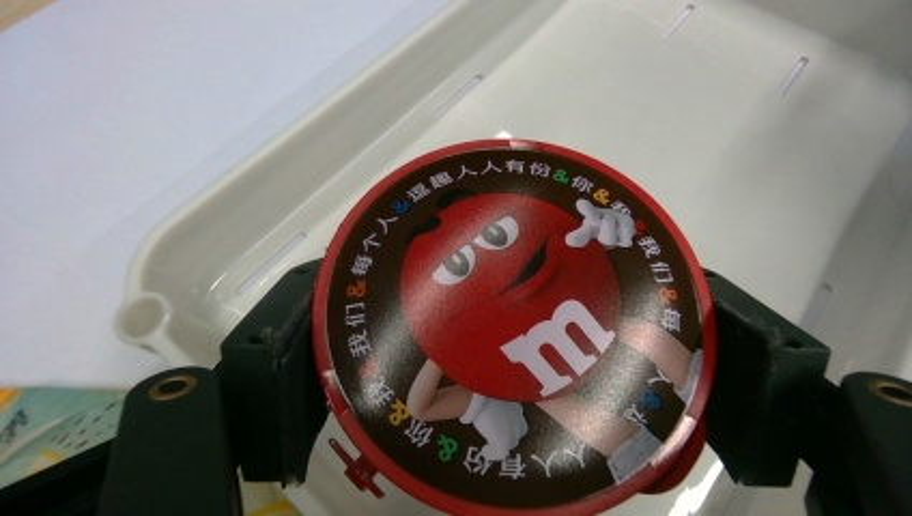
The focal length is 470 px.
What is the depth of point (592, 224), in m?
0.083
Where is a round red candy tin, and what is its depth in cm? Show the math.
Position in the image: (515, 330)
Edges: (315, 326), (713, 326)
Size in the image = 713 - 315 = 398 px
Physical size ≈ 6.4 cm
Depth = focal length × physical size / size in the image = 470 × 6.4 / 398 = 7.6 cm
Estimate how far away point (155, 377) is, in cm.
6.7
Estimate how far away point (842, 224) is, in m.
0.196
